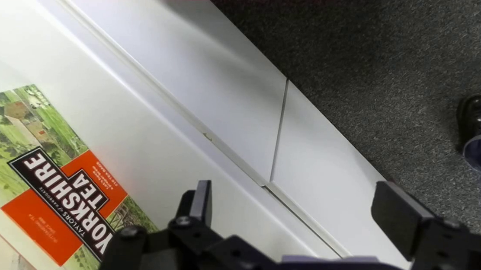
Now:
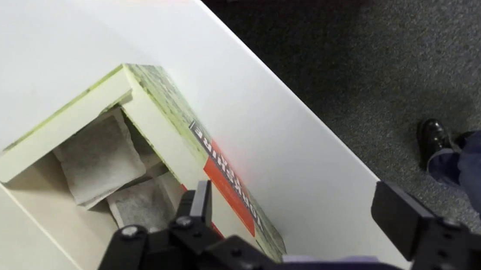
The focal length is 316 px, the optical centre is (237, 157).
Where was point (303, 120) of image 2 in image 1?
[169, 142]
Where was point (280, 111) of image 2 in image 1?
[145, 132]
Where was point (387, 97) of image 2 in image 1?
[423, 67]
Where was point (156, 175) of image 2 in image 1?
hidden
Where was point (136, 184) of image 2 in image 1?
hidden
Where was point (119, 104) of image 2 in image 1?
out of view
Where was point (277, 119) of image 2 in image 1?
[143, 139]
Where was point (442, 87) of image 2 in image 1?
out of view
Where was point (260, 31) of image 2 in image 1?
out of view
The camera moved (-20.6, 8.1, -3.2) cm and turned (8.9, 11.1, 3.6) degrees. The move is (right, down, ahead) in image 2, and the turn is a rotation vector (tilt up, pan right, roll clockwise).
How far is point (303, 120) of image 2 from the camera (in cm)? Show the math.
Same point in image 1: (169, 142)
Lens distortion: small
Without the rotation = (169, 142) rotated by (-8.9, -11.1, -3.6) degrees = (101, 199)
Disparity in x = 101 - 303 = -202 px
Pixels from centre = 101 - 237 = -136 px
Depth = (focal length * move right - pixels from centre * move ahead) / disparity = (316 * (-20.6) - (-136) * (-3.2)) / (-202) = (-6509.6 - 435.2) / (-202) = -6944.8 / (-202) = 34.4 cm
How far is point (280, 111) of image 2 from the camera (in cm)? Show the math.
Same point in image 1: (145, 132)
Lens distortion: small
Without the rotation = (145, 132) rotated by (-8.9, -11.1, -3.6) degrees = (73, 190)
Disparity in x = 73 - 280 = -207 px
Pixels from centre = 73 - 237 = -164 px
Depth = (focal length * move right - pixels from centre * move ahead) / disparity = (316 * (-20.6) - (-164) * (-3.2)) / (-207) = (-6509.6 - 524.8) / (-207) = -7034.4 / (-207) = 34.0 cm
